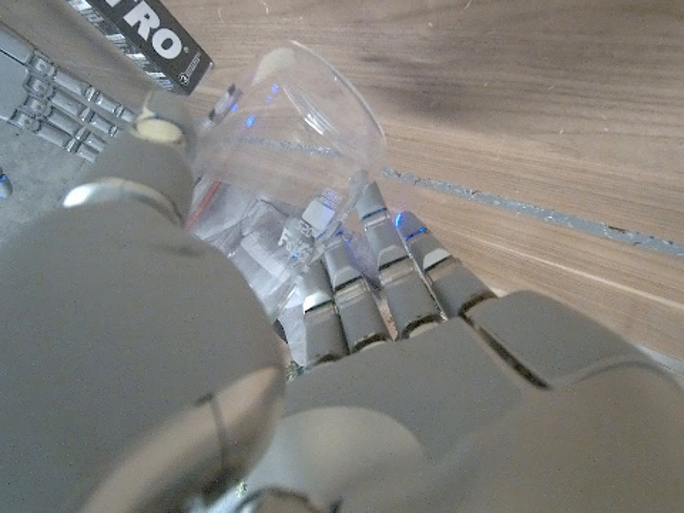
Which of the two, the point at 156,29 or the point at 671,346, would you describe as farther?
the point at 671,346

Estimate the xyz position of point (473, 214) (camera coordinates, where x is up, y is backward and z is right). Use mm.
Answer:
(40, -324, 139)

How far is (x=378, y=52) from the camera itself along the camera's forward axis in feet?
0.68

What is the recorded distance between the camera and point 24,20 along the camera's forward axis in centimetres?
51.0

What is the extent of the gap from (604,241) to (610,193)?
65mm

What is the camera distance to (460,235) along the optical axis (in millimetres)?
392

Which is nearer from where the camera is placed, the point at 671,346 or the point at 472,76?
the point at 472,76

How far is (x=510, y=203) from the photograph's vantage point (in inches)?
10.66

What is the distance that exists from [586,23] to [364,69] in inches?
5.29

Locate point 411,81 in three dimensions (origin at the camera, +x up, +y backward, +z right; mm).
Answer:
(107, -212, 47)

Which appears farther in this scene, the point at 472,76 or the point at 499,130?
the point at 499,130

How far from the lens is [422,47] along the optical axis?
185 mm

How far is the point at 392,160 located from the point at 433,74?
12.0cm

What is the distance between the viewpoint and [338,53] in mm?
227

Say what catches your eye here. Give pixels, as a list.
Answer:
- clear beaker [301, 121]

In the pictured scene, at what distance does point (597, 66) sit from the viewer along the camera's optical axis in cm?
14.1

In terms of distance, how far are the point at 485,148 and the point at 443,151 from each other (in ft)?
0.12

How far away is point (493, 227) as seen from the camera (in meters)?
0.33
